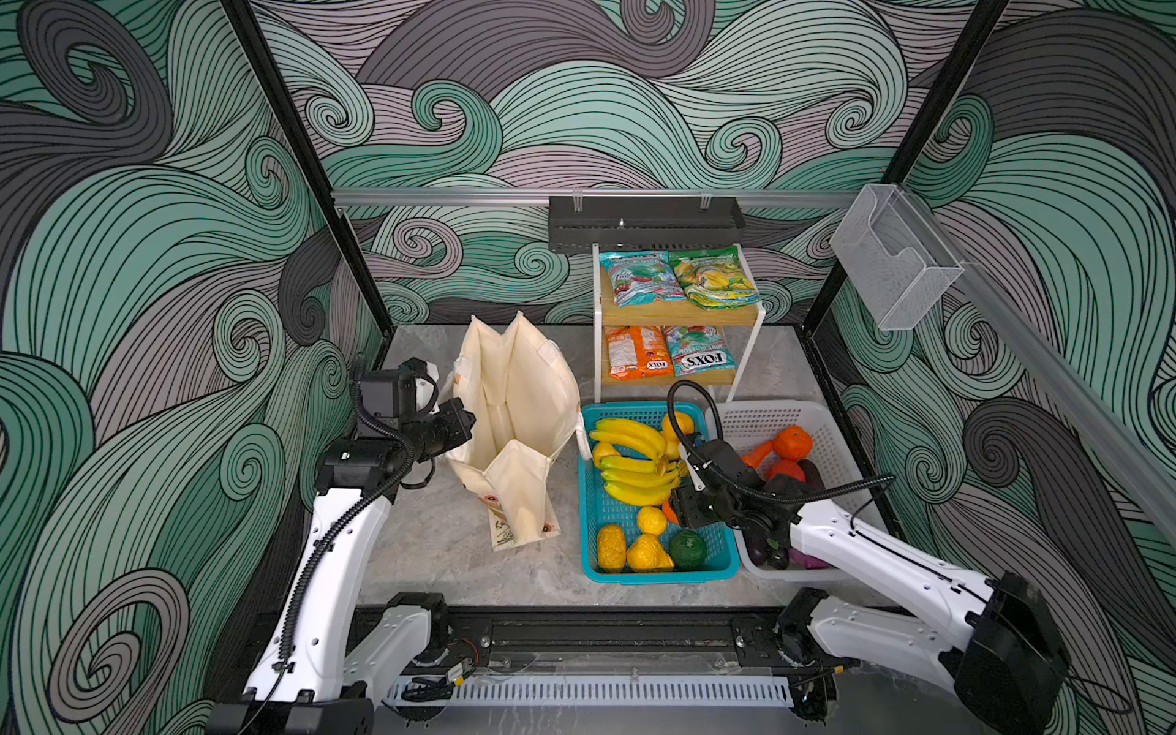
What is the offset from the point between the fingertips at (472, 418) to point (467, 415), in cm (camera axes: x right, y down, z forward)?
-0.3, -0.6, -1.9
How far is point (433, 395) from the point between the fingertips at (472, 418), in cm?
14.2
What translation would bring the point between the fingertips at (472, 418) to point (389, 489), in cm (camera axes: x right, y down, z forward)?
-1.8, 3.9, -28.4
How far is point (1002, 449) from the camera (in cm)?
71.6
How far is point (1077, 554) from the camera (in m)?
0.611
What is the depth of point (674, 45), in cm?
77.3
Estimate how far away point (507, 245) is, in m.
1.089
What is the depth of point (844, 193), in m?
0.966
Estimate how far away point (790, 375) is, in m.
1.138
